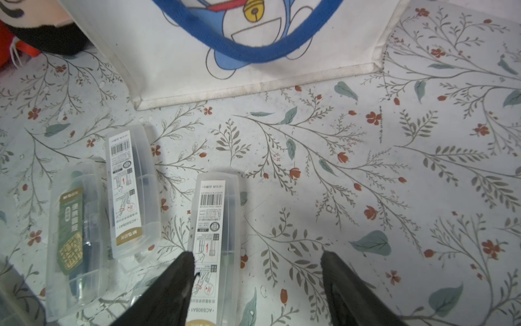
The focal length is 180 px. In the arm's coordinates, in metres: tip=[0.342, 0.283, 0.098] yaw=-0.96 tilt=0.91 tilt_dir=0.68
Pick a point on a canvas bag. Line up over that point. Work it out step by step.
Canvas bag: pixel (154, 38)
Going straight down, the gripper lands at: (267, 259)
Offset right in the picture ≈ -0.099 m
Offset up in the picture ≈ 0.172 m
Picture right, in the arm's axes = (cos(yaw), sin(yaw)) = (cos(-0.96), sin(-0.96)) = (0.574, -0.819)
Picture up, in the arm's axes = (-sin(yaw), cos(yaw)) = (0.819, 0.574)
Move = offset right × picture right + offset up × picture up = -0.099 × (0.574, -0.819) + 0.172 × (0.819, 0.574) = (0.084, 0.180) m
Goal = tip + move = (0.342, 0.283) + (0.084, 0.180) = (0.426, 0.463) m
Length of the move = √(0.084² + 0.180²) = 0.199 m
Lined up already (within 0.02 m)? 0.199 ≥ 0.02, so no
